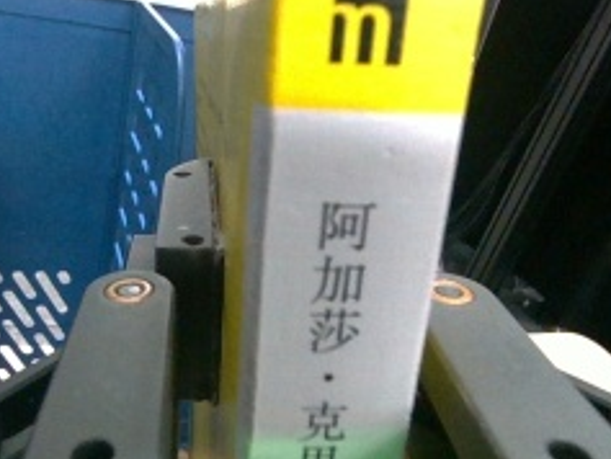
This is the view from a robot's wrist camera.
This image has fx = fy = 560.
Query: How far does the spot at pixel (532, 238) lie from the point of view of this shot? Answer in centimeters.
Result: Roughly 167.0 centimeters.
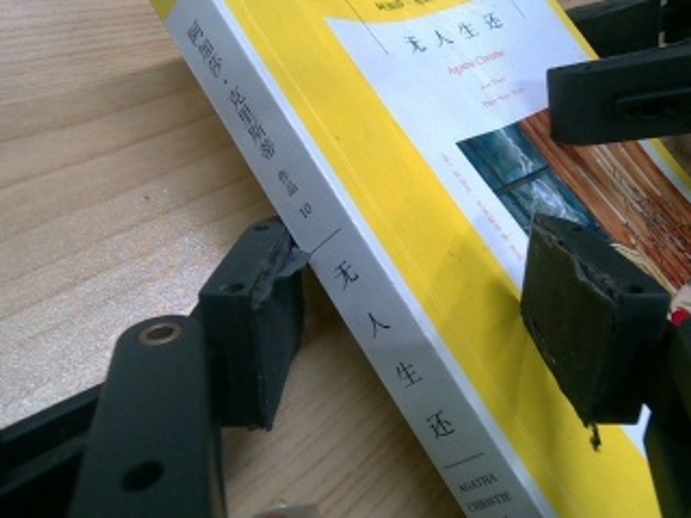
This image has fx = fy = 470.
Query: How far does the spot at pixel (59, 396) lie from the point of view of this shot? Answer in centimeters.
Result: Roughly 8.8 centimeters.
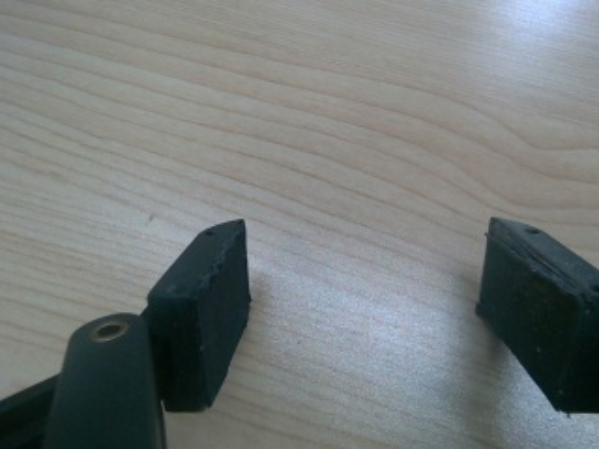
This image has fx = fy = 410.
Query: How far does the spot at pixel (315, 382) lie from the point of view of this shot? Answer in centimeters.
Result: Roughly 9.9 centimeters.
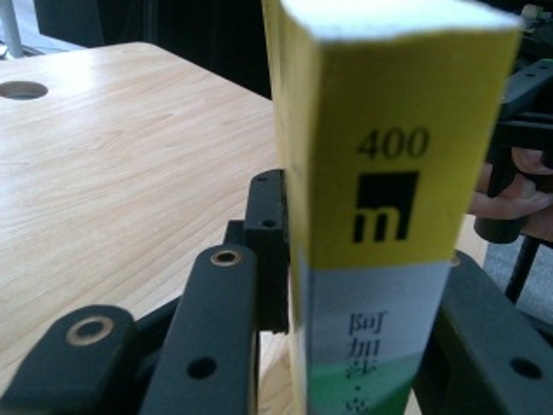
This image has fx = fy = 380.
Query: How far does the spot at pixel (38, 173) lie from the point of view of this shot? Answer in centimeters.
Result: Roughly 33.2 centimeters.
